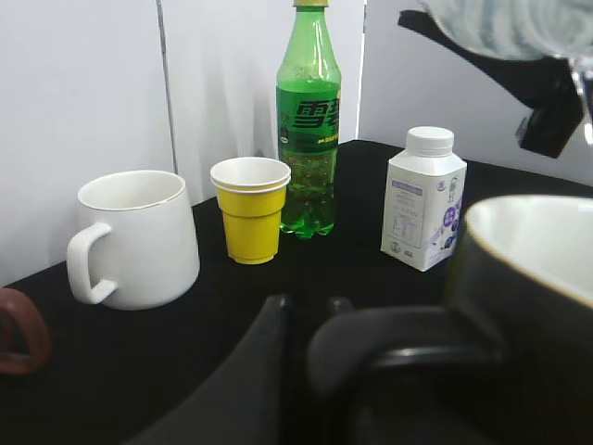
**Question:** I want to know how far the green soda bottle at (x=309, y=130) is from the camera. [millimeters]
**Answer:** 427 millimeters

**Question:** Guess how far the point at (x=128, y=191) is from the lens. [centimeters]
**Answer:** 39.4 centimeters

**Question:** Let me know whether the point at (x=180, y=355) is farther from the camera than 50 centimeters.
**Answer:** no

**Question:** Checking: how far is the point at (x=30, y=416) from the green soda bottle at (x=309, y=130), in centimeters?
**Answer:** 30.1 centimeters

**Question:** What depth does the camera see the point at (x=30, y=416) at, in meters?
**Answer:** 0.261 meters

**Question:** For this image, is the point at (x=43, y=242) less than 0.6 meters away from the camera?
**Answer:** yes

